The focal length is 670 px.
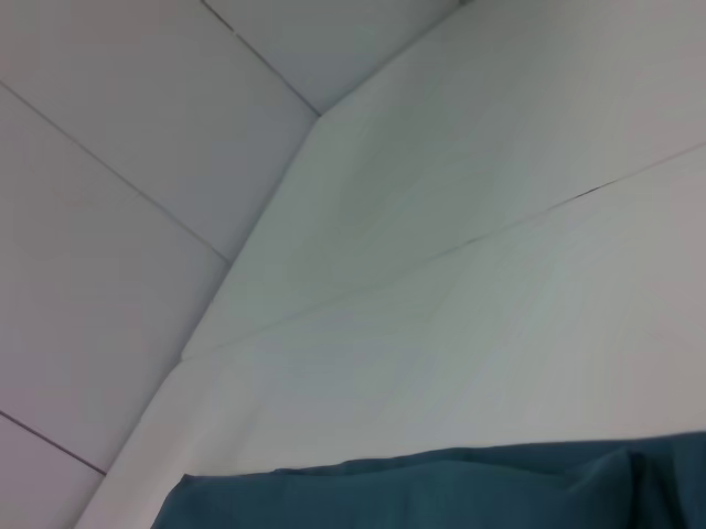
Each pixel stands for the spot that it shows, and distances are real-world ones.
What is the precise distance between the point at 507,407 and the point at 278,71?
97.8 centimetres

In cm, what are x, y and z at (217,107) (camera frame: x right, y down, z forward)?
(-24.1, -27.4, 114.5)

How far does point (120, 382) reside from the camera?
3.109 feet

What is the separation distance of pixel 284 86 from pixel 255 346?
2.081 feet

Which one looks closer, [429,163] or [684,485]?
[684,485]

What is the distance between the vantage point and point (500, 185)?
58.6 cm

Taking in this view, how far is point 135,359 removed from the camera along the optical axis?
96.8 centimetres

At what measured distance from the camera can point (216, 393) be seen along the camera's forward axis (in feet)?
2.57

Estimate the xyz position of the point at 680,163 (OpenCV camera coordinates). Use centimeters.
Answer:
(20.3, -6.6, 42.8)

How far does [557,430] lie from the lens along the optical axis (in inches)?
14.21

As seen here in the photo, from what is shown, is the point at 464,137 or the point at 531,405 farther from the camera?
the point at 464,137

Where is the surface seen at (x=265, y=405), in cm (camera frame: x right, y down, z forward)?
(-9.2, 13.5, 66.0)

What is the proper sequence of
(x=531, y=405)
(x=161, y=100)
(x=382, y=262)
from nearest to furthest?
(x=531, y=405)
(x=382, y=262)
(x=161, y=100)

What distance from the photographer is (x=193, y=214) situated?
1.08 meters

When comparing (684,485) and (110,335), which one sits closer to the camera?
(684,485)

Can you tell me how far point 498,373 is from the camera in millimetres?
427

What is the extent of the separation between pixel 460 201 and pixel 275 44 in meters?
0.71

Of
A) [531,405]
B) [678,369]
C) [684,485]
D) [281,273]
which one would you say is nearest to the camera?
[684,485]

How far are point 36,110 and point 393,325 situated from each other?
0.67m

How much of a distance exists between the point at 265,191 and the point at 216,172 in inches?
3.82

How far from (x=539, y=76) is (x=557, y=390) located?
39.7 centimetres

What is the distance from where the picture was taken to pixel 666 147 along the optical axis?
44.8 cm

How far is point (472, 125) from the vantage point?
0.72 metres
